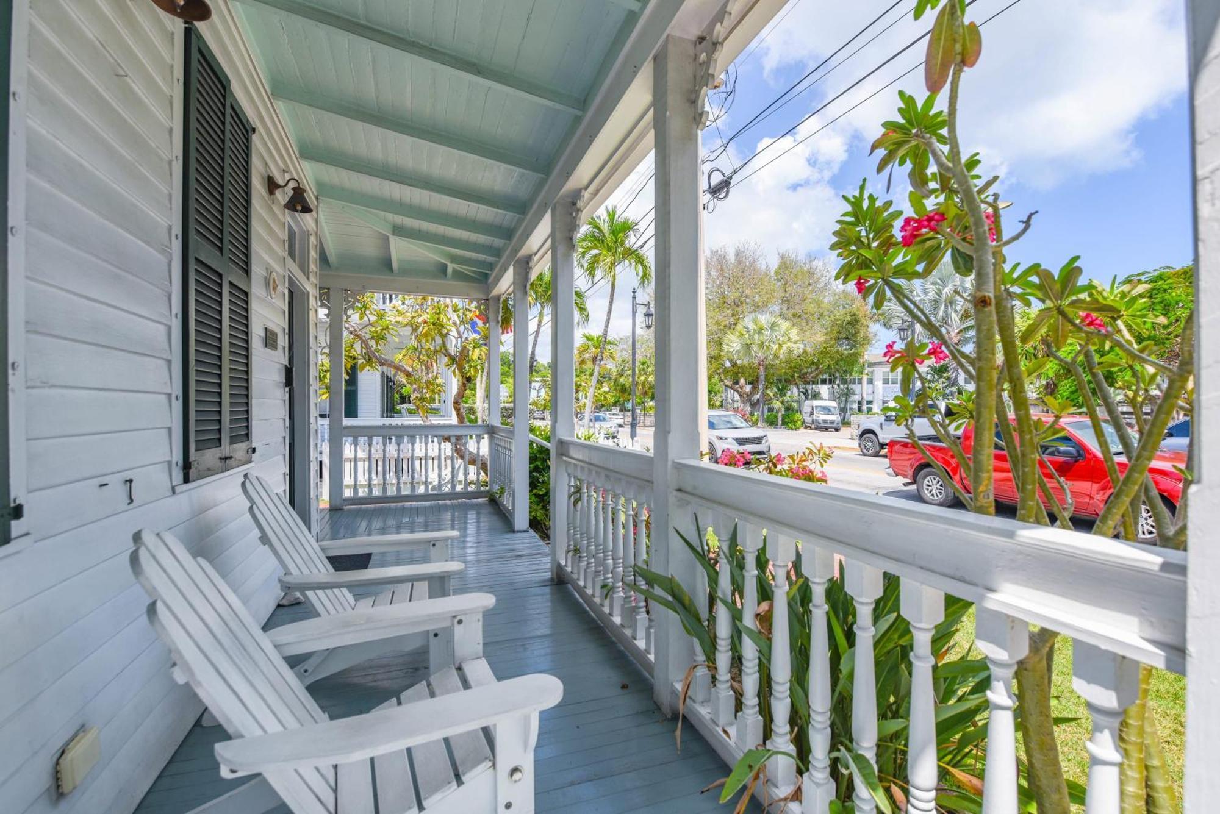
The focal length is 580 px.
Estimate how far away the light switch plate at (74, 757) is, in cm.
142.7
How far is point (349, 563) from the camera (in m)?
4.539
